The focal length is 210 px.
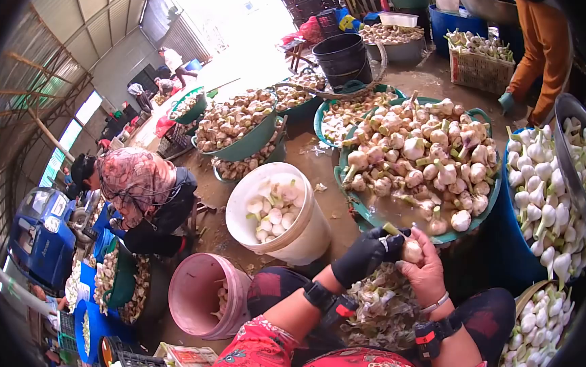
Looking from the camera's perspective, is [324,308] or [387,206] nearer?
[324,308]

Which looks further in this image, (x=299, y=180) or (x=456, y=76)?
(x=456, y=76)

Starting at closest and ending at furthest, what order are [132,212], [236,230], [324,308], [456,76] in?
[324,308]
[236,230]
[132,212]
[456,76]

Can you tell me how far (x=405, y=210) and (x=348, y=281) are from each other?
273 millimetres

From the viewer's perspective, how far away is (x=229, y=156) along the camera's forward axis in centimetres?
115.5

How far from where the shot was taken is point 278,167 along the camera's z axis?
739 mm

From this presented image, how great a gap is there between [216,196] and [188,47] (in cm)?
888.3

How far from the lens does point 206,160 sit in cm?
169.5

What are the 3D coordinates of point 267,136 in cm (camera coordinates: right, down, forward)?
(-13.8, -25.6, 110.1)

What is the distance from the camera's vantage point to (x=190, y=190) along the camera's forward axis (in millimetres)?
1128

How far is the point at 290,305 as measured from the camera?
308 millimetres

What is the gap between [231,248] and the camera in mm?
1082

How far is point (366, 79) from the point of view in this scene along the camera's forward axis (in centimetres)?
112.6

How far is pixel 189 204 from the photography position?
1182 millimetres

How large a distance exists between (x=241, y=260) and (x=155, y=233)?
0.528 m

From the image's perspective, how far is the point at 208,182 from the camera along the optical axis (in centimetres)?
151.0

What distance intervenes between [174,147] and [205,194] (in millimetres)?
1106

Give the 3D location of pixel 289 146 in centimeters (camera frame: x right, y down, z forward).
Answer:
(-2.1, -24.5, 136.5)

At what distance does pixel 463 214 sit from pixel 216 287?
0.942 meters

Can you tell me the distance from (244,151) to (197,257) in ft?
2.055

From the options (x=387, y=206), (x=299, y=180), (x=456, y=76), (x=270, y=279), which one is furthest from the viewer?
(x=456, y=76)

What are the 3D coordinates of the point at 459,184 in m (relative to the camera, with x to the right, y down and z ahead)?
(0.412, 0.006, 0.391)

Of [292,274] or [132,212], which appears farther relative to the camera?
[132,212]
